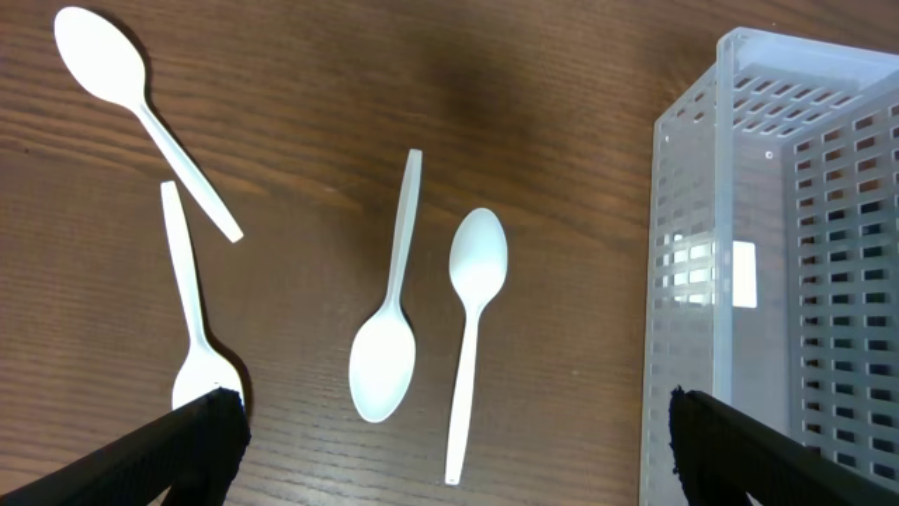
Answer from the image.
Exercise: find the lateral displacement from the fingertips to the white plastic spoon seen at <101, 56>. Answer in meters. Round it. Answer: Left by 0.22m
need to line the fingers up with the white container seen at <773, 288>, which way, left or right? Answer: Right
Please report the distance between the lens and the white plastic spoon seen at <101, 56>. Answer in meters. Round it. Answer: 0.28m
What distance along the pointing axis separates the jaws from the white container in meters? Round it. Answer: 0.20m
Up-down offset from the TCP line to the white plastic spoon seen at <101, 56>, per the wrist camera in meters? Round it. Answer: Up by 0.06m
